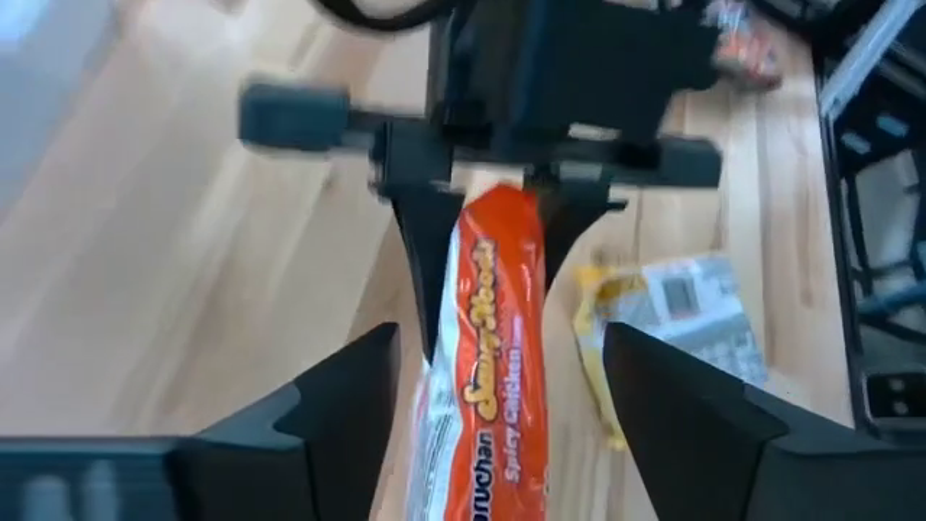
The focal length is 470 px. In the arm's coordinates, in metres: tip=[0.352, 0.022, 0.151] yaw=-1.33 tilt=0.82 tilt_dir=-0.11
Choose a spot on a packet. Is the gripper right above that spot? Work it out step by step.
Packet: at (485, 361)
Spot straight below the gripper: (462, 371)
Gap right in the picture: about 0.006 m
Gap up in the picture: about 0.003 m
Picture right, in the arm's axes = (cos(yaw), sin(yaw)) = (cos(-1.33), sin(-1.33)) = (0.238, -0.971)
Picture up, in the arm's axes = (-sin(yaw), cos(yaw)) = (0.971, 0.238)
Move = gap right * picture right + gap up * picture up = 0.006 * (0.238, -0.971) + 0.003 * (0.971, 0.238) = (0.004, -0.005) m
Target = tip + move = (0.352, 0.022) + (0.004, -0.005) = (0.356, 0.017) m
Distance to move = sqrt(0.004^2 + (-0.005)^2) = 0.006 m
Lined up (within 0.02 m)? 0.006 < 0.02, so yes
